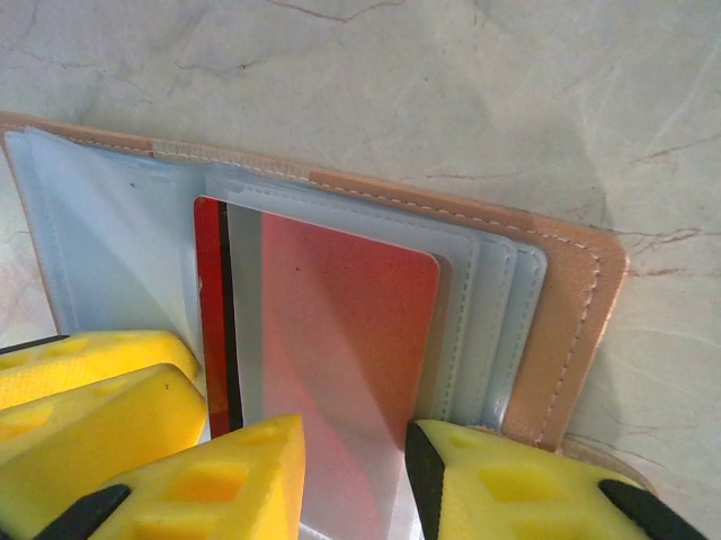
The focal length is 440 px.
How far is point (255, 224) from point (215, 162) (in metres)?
0.022

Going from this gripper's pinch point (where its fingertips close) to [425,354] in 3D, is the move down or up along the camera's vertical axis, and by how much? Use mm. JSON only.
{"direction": "up", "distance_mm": 19}

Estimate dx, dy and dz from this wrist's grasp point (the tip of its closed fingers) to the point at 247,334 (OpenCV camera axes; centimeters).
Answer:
(-2.7, -2.0, 1.1)

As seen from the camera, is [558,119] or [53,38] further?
[53,38]

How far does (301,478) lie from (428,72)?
81 mm

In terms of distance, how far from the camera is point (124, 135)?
0.117 meters

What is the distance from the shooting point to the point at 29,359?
0.111m

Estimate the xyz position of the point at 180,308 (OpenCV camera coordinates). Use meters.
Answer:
(-0.045, 0.010, 0.113)

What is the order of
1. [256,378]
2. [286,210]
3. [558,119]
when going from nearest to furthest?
1. [558,119]
2. [286,210]
3. [256,378]

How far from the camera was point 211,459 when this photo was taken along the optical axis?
2.78 inches

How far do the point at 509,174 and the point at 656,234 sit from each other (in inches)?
0.91

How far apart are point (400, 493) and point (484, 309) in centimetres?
5.2

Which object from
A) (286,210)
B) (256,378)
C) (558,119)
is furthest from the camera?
(256,378)

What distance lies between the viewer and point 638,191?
65mm

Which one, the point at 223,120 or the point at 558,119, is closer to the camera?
the point at 558,119

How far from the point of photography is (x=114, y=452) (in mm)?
78

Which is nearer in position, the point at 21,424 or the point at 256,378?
the point at 21,424

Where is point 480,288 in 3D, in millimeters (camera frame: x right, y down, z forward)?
(22, 3, 76)

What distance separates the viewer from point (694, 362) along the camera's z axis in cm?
6.9

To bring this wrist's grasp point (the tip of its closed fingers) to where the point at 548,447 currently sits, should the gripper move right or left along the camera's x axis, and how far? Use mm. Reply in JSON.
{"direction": "right", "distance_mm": 35}

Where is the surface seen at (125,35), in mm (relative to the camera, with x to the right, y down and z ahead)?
(-55, -56, 104)

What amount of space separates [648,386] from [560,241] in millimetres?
29

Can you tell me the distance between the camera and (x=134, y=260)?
0.379ft

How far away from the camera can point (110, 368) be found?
11.1cm

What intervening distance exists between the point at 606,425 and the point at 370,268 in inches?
2.03

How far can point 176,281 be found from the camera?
110mm

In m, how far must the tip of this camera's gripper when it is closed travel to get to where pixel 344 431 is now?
0.010
